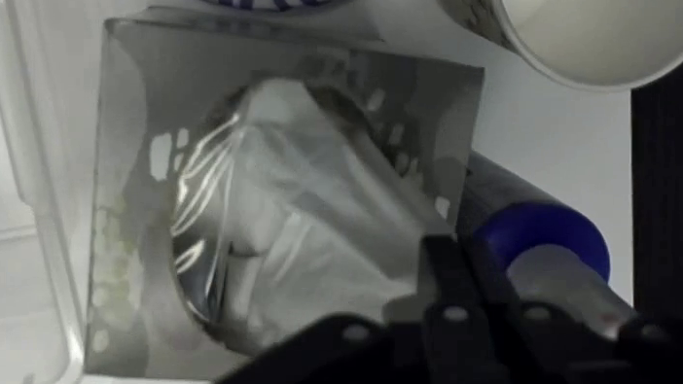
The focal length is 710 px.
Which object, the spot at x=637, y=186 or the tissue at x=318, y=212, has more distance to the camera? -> Out of the spot at x=637, y=186 and the tissue at x=318, y=212, the one further from the camera is the spot at x=637, y=186.
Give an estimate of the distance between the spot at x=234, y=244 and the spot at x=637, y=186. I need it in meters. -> The straight-line distance between the spot at x=234, y=244 and the spot at x=637, y=186 is 1.200 meters.
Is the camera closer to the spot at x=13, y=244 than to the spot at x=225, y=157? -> No
